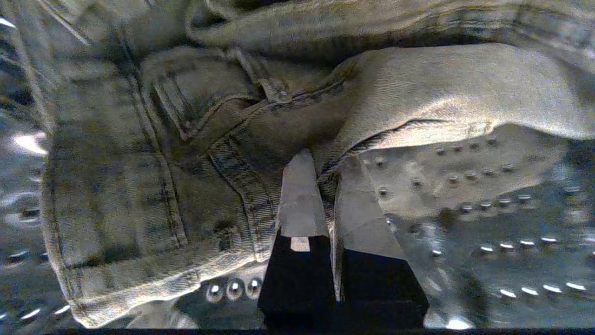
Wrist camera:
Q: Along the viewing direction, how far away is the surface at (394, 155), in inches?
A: It's about 6.7 inches away.
